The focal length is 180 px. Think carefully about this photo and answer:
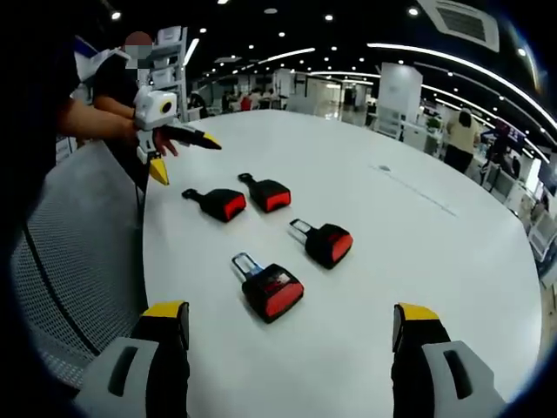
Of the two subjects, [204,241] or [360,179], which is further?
[360,179]

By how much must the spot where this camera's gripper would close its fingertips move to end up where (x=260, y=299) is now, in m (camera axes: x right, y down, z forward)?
(-0.027, 0.017, 0.034)

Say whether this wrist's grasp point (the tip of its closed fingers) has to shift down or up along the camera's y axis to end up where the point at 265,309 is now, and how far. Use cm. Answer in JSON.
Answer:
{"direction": "down", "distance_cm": 2.6}

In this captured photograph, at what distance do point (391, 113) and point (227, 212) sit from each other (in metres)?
3.40

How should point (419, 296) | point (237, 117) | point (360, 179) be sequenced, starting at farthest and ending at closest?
point (237, 117)
point (360, 179)
point (419, 296)

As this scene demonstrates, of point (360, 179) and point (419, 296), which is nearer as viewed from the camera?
point (419, 296)

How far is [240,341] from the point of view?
0.14m

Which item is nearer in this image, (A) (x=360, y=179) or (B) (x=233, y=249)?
(B) (x=233, y=249)

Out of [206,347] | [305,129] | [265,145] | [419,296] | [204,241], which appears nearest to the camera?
[206,347]

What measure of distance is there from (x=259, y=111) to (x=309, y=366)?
5.682ft

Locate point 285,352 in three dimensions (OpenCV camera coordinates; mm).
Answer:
(1, 127, 138)

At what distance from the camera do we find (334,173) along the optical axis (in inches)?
16.99

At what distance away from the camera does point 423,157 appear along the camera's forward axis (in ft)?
2.23

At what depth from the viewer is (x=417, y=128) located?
214.2 centimetres

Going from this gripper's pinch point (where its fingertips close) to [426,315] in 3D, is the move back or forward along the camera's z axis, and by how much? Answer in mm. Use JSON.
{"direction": "back", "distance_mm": 57}

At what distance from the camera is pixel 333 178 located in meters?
0.41

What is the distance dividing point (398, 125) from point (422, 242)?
3.14m

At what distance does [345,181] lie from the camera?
0.40m

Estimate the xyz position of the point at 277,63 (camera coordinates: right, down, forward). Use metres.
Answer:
(-0.270, -5.449, 4.949)

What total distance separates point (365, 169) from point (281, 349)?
0.48 m

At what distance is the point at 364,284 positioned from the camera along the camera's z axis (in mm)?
197

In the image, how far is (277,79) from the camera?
490.6cm

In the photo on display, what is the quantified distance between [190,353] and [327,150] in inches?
24.51

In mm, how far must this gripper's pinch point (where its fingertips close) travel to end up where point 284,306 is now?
48

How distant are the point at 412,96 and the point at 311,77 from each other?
324.1 cm

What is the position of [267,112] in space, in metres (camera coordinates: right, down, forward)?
(-0.143, -0.856, 1.369)

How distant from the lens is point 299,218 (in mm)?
294
